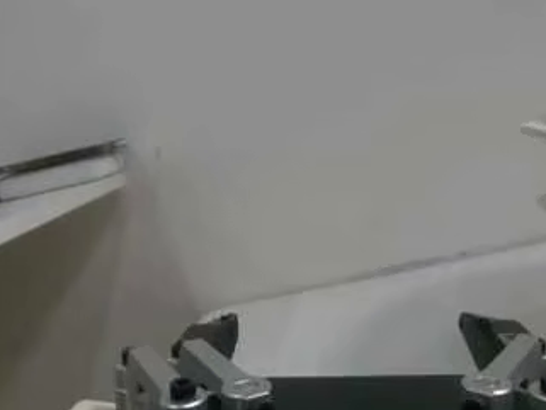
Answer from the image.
From the lens, pixel (x=211, y=77) is about 27.7 inches away.
From the lens, pixel (x=266, y=351) is about 23.9 inches away.
From the lens, pixel (x=388, y=324) is about 23.1 inches away.
